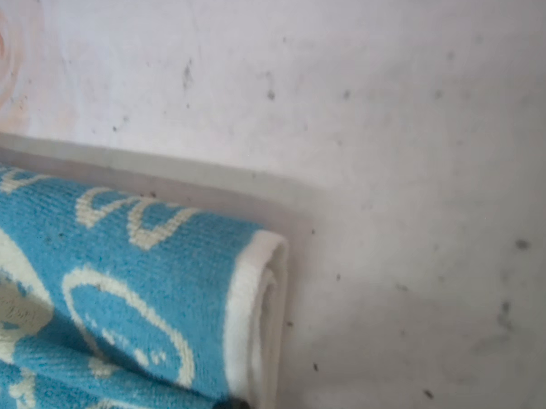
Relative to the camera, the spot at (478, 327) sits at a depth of 8 centimeters.
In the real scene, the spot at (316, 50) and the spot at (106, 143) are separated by 8 centimeters, point to point.
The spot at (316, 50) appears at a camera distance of 9 centimeters.
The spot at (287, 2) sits 9 centimeters from the camera.
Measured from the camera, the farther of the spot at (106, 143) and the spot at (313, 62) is the spot at (106, 143).
